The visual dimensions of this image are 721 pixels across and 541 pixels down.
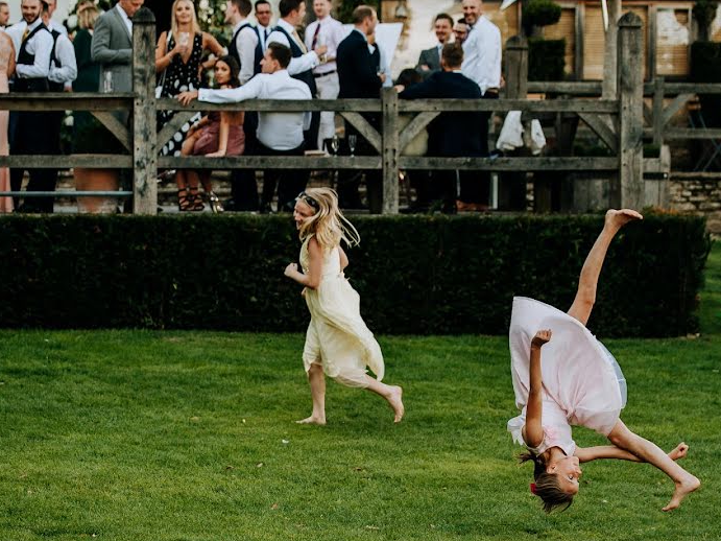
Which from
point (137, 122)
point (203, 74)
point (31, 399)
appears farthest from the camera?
point (203, 74)

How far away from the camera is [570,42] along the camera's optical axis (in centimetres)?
2826

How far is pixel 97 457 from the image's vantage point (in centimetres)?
959

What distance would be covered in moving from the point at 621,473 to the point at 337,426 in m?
2.07

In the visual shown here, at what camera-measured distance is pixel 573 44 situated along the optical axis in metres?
28.3

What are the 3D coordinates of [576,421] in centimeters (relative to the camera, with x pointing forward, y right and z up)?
(768, 107, -75)

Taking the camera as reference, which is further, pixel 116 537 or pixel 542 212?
pixel 542 212

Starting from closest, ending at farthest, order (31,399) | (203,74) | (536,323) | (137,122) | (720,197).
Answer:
1. (536,323)
2. (31,399)
3. (137,122)
4. (203,74)
5. (720,197)

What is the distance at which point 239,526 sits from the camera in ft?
26.9

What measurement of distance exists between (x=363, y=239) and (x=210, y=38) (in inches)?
102

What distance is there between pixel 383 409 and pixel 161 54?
16.7 ft

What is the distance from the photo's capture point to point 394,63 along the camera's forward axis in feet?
86.9

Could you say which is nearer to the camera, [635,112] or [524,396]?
[524,396]

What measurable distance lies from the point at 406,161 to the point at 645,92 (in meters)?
10.3

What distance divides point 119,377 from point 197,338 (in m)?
1.63

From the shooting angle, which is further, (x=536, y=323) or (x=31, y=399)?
(x=31, y=399)

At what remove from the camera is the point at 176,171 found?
15.0m

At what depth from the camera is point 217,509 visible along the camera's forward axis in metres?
8.55

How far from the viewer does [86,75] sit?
1633 cm

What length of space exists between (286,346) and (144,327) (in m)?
1.37

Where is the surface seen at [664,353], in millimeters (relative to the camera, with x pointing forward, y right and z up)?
(13638, 2663, -728)

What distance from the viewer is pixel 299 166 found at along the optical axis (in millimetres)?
14044

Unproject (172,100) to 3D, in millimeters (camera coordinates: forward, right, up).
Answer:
(13805, -1677, 1514)
